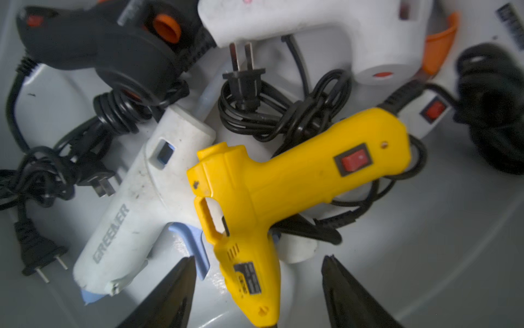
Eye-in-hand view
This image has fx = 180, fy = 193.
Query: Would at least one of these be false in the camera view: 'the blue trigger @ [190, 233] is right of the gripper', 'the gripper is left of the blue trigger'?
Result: yes
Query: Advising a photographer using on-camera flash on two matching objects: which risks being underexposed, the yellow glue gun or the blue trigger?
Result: the blue trigger
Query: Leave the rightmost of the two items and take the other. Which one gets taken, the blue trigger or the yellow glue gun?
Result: the blue trigger
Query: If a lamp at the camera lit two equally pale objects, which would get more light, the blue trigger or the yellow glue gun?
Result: the yellow glue gun
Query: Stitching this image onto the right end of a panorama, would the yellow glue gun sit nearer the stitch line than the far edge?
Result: no
